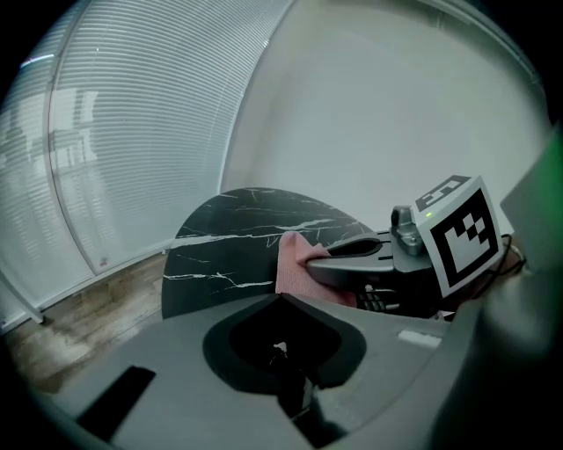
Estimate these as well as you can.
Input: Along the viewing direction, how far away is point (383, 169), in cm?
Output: It's roughly 69.1 cm from the lens.
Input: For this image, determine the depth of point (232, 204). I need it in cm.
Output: 31.0 cm, roughly.
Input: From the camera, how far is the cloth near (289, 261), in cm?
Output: Roughly 17.5 cm.
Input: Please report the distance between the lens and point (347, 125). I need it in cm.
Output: The camera is 71.9 cm from point (347, 125).
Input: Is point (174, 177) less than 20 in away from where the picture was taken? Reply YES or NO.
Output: NO
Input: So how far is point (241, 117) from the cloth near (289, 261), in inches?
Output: Roughly 42.6 in.
